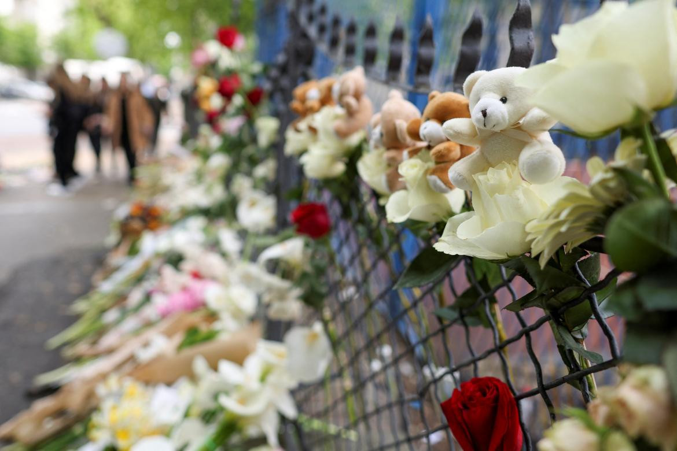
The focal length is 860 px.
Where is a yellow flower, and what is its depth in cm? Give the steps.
Position in the image: (584, 204)
Endpoints: (533, 254), (639, 140)
Span in the image = √((639 - 533)² + (254 - 140)²) = 156 px
True span ≈ 9.8 cm
Distance from the camera = focal length × true span / span in the image = 860 × 9.8 / 156 = 54.0 cm
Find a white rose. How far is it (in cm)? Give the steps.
Position in the image: (498, 214)
Endpoints: (445, 252), (570, 178)
Span in the image = √((570 - 445)² + (252 - 178)²) = 145 px
True span ≈ 10.4 cm
Distance from the camera = focal length × true span / span in the image = 860 × 10.4 / 145 = 61.7 cm
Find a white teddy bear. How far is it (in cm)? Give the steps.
Position in the image: (503, 130)
Endpoints: (465, 80), (544, 182)
Span in the image = √((544 - 465)² + (182 - 80)²) = 129 px
True span ≈ 9.4 cm
Distance from the camera = focal length × true span / span in the image = 860 × 9.4 / 129 = 62.7 cm
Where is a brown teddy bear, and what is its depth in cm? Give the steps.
Position in the image: (394, 134)
Endpoints: (392, 192), (394, 89)
Span in the image = √((394 - 392)² + (192 - 89)²) = 103 px
True span ≈ 10.3 cm
Distance from the camera = focal length × true span / span in the image = 860 × 10.3 / 103 = 86.0 cm
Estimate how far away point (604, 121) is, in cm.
52.5
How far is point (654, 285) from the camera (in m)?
0.51
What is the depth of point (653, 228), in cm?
50.4
